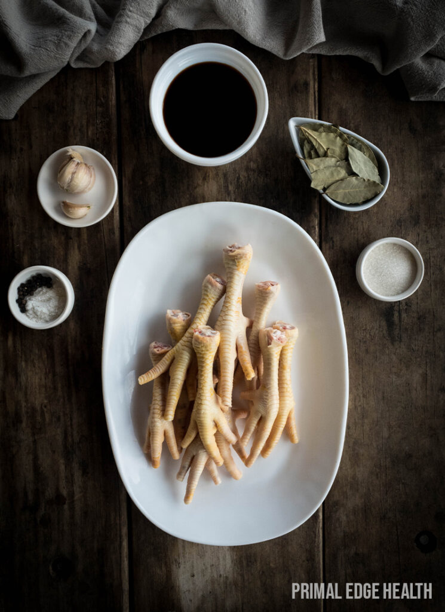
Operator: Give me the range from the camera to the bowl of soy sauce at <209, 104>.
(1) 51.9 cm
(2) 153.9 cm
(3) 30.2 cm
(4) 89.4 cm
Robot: 1
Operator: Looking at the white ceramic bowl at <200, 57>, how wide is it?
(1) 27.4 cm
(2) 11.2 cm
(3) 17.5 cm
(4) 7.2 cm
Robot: 2
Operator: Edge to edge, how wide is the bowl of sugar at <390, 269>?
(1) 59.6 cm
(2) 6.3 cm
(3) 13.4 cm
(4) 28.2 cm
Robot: 2
